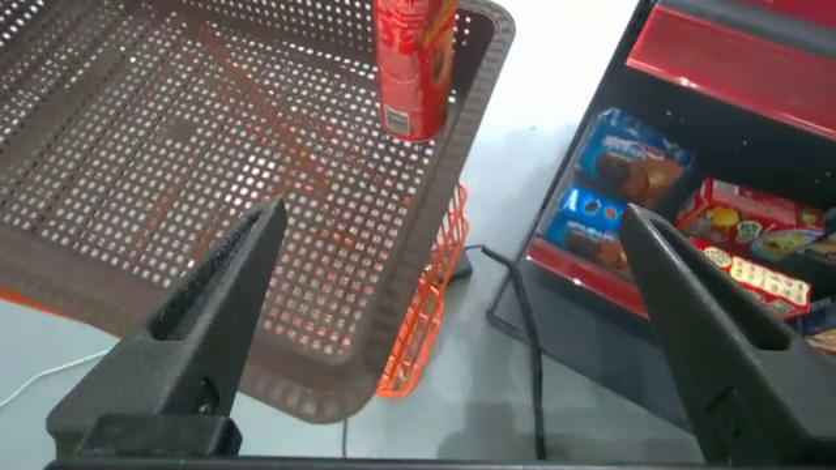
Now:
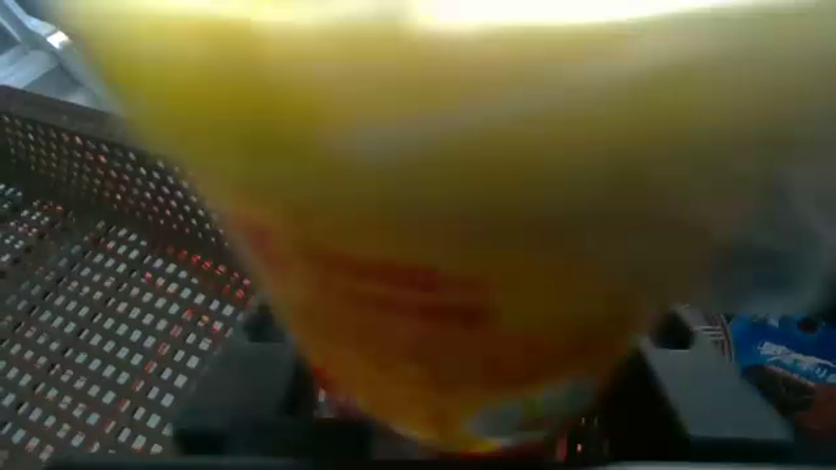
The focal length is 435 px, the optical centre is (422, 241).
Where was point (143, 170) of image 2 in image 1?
out of view
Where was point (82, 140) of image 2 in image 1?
out of view
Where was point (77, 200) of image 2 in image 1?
out of view
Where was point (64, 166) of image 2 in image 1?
out of view
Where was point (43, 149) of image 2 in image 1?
out of view
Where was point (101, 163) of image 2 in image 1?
out of view
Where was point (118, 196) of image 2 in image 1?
out of view
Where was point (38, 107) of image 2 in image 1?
out of view
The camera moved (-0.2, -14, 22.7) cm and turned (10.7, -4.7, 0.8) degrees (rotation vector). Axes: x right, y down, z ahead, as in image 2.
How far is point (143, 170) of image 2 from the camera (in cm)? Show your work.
Same point in image 1: out of view, so can't triangulate
Depth by eye ≈ 25.0 cm
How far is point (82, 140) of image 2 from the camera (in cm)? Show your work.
Same point in image 1: out of view, so can't triangulate
Depth by eye ≈ 25.4 cm
